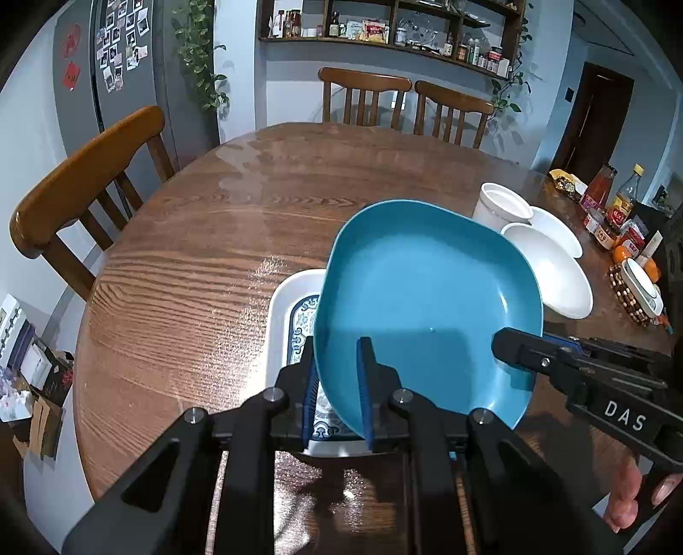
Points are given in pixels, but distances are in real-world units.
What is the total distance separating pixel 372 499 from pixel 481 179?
0.577 metres

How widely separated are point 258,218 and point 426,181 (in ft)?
0.975

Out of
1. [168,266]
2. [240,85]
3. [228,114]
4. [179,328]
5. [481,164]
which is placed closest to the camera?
[179,328]

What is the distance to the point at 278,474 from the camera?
0.452 ft

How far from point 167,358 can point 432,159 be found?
1.926ft

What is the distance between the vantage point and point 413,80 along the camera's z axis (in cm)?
107.2

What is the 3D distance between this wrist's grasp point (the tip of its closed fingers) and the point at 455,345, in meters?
0.064

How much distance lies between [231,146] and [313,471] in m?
0.584

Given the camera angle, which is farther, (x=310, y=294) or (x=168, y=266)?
(x=168, y=266)

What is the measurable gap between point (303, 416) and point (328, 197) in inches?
12.77

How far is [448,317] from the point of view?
0.466 feet

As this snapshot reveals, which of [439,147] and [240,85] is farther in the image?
[240,85]

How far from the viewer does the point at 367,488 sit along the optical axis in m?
0.136

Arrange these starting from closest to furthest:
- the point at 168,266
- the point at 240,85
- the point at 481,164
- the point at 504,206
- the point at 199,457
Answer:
1. the point at 199,457
2. the point at 168,266
3. the point at 504,206
4. the point at 481,164
5. the point at 240,85

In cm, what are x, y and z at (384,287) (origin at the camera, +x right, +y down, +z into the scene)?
(2.3, 0.5, 14.4)

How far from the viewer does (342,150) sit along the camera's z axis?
0.484 metres

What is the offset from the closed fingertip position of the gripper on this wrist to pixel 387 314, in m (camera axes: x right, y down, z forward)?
(0.024, -0.016, 0.008)

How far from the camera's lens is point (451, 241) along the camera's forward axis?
154 millimetres

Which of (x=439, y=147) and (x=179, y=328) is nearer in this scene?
(x=179, y=328)

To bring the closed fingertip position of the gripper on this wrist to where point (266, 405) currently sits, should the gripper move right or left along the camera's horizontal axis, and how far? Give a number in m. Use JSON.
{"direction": "left", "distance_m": 0.024}

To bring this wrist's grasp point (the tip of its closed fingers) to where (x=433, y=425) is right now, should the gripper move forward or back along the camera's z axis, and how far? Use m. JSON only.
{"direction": "back", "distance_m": 0.067}

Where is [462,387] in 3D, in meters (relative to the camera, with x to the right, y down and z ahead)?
(0.066, 0.060, 0.125)

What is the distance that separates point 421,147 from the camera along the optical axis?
22.07 inches

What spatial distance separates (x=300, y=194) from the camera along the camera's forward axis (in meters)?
0.357

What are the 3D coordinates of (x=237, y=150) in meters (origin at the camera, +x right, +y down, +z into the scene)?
(-0.220, -0.268, 0.466)

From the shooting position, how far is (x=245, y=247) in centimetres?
27.6

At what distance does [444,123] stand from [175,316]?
145.2cm
